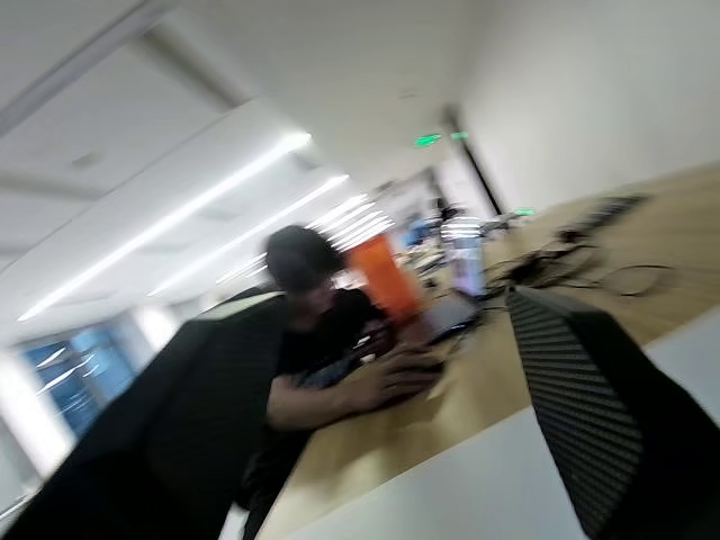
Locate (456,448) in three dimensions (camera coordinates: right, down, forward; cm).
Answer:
(8.5, 16.9, 35.8)

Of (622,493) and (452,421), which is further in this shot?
(452,421)

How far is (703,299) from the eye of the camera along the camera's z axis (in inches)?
14.35

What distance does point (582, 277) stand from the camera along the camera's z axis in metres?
0.591

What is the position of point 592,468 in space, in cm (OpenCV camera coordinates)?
(4.0, 3.3, 6.3)

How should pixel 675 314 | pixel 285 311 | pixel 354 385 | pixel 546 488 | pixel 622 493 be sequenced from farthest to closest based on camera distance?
pixel 354 385, pixel 675 314, pixel 546 488, pixel 285 311, pixel 622 493

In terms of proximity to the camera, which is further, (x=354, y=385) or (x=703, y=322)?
(x=354, y=385)

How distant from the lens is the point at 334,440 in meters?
0.513

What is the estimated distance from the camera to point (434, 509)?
0.996 ft

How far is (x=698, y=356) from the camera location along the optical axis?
29.4cm

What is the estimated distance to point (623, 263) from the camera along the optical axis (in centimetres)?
55.4

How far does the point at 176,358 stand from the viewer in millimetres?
61

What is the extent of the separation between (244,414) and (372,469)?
15.09 inches

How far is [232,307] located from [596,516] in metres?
0.083

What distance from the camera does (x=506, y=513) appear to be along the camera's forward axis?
26.1cm

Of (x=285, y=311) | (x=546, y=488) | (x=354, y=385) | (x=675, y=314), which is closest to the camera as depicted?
(x=285, y=311)

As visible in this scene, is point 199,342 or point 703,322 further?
point 703,322

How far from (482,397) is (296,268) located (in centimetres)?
52.9

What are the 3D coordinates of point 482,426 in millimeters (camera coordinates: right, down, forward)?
(116, 151, 371)

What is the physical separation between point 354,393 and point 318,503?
18.2cm

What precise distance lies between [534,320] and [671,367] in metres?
0.324

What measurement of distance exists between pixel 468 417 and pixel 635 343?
1.226 ft

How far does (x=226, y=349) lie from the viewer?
0.069m
